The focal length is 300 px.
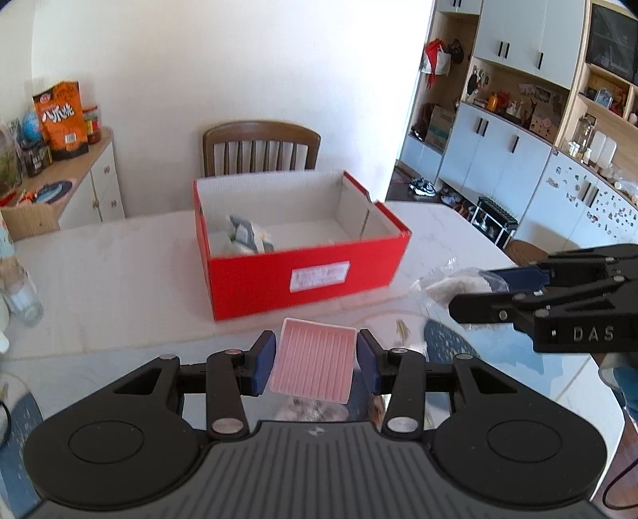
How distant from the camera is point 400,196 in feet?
8.480

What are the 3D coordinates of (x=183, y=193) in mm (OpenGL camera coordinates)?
(-544, 300, -1130)

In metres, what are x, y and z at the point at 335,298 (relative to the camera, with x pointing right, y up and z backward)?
(0.030, -0.047, -0.436)

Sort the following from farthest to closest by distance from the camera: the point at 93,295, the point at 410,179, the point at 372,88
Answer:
the point at 410,179 → the point at 372,88 → the point at 93,295

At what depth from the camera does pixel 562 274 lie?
0.155 meters

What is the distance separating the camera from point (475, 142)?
2.097 m

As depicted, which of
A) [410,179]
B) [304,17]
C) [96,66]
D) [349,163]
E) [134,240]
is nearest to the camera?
[134,240]

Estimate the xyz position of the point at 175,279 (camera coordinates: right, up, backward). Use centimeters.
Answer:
(-21.0, -2.0, -41.5)

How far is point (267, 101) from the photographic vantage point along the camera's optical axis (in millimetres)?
1012

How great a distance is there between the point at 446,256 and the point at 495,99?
2364 millimetres

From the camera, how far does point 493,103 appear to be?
1961mm

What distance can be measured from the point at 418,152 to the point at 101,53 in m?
2.845

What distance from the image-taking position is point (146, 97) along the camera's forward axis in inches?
32.25

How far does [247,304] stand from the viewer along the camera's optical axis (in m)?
0.367

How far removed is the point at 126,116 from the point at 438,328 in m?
1.160

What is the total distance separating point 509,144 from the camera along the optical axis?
179.7 cm

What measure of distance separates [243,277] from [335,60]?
3.480 ft

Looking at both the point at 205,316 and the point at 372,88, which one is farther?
the point at 372,88

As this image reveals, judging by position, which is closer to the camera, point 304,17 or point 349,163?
point 304,17

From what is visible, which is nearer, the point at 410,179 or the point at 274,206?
the point at 274,206

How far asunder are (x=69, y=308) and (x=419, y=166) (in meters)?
3.069

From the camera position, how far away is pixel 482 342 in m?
0.405

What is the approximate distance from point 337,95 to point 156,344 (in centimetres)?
114.0
